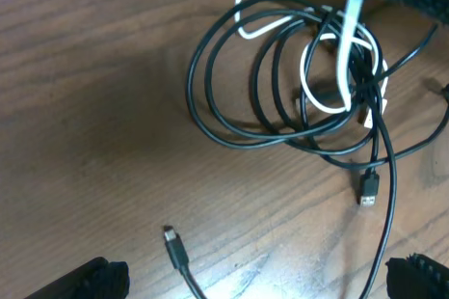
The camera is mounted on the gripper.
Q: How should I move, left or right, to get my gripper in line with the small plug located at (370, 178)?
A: right
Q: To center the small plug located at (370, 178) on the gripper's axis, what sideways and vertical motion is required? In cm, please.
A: right: 9.2 centimetres, down: 5.3 centimetres
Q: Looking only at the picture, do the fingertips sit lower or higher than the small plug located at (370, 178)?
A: lower
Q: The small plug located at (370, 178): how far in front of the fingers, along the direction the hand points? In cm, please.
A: ~15.9 centimetres
